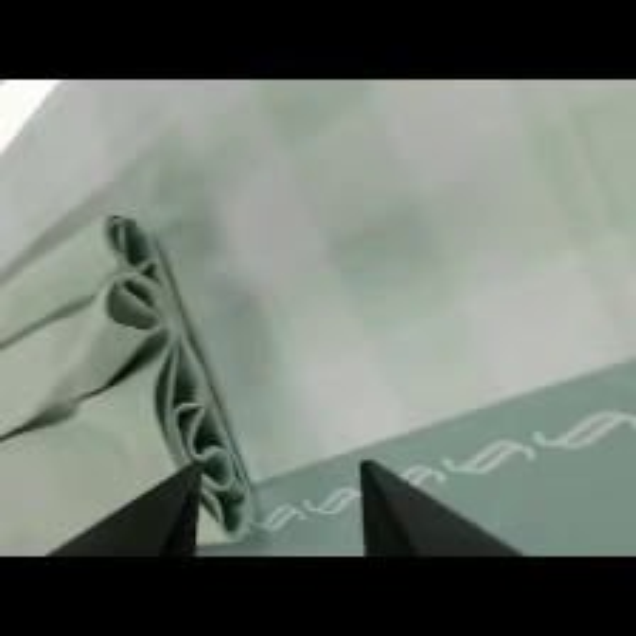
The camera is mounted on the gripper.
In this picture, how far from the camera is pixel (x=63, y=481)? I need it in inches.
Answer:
roughly 15.8 inches
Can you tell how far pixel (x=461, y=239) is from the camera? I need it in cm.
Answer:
roughly 22.9 centimeters
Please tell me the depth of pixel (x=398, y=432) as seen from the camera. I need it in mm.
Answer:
roughly 264 millimeters
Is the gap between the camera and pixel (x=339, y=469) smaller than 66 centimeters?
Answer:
yes
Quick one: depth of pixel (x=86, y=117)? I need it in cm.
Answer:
roughly 31.1 centimeters
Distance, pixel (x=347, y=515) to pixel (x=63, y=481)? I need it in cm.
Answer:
roughly 19.9 centimeters
